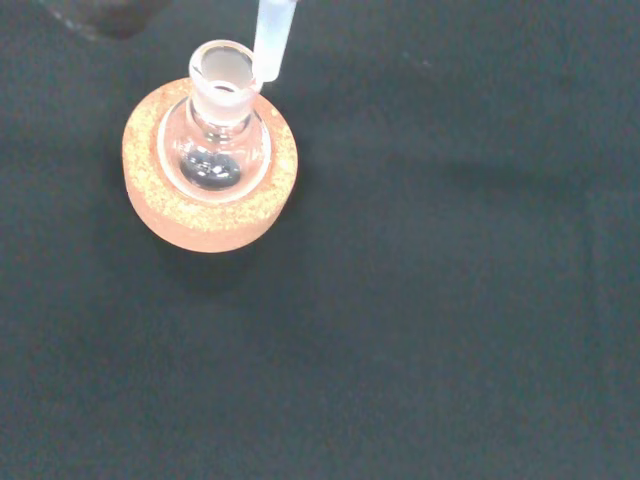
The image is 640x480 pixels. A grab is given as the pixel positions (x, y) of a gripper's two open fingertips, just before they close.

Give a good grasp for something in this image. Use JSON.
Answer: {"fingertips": [[126, 97], [327, 102]]}

